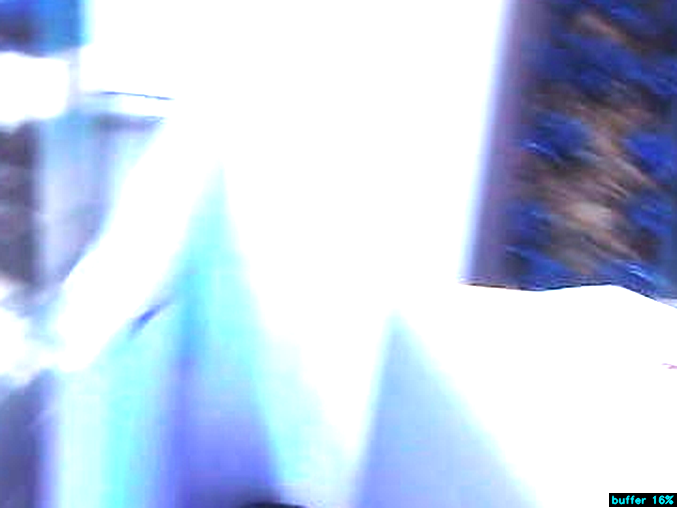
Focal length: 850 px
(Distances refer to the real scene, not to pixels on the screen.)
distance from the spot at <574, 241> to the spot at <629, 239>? roughly 5.7 cm
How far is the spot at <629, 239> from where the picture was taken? roughly 85.0 cm
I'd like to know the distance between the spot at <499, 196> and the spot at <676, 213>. roughly 18.5 cm
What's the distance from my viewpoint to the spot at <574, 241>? roughly 84.3 cm
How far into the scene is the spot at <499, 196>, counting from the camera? roughly 83.6 cm
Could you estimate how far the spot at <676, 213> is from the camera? roughly 85.8 cm
